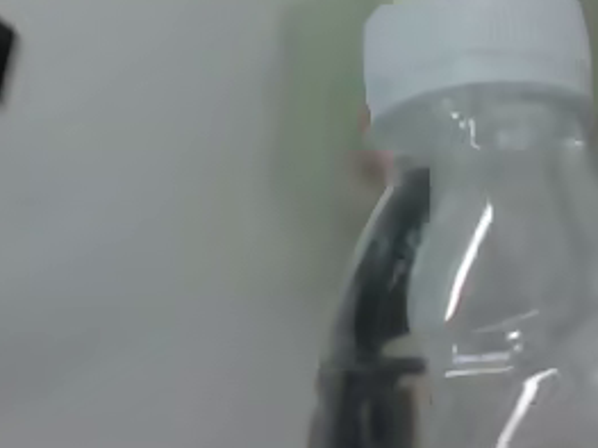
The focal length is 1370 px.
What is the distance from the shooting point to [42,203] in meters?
0.486

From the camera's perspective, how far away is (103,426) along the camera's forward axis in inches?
16.35

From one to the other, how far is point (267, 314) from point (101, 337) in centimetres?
5.4

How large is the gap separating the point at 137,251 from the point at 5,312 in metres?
0.049

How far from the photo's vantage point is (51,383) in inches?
16.86

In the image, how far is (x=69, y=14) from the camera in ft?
1.864

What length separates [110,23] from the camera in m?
0.563

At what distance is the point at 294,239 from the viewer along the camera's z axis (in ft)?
1.536

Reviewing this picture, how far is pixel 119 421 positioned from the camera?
417mm

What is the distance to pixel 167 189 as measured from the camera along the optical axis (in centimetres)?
48.9

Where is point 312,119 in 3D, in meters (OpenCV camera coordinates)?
(0.005, -0.034, 0.444)

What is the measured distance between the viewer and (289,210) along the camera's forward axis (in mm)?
478

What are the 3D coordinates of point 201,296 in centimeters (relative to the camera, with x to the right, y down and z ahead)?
(-3.2, 2.4, 45.1)

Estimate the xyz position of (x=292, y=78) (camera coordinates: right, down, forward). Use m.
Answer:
(-0.002, -0.047, 0.447)
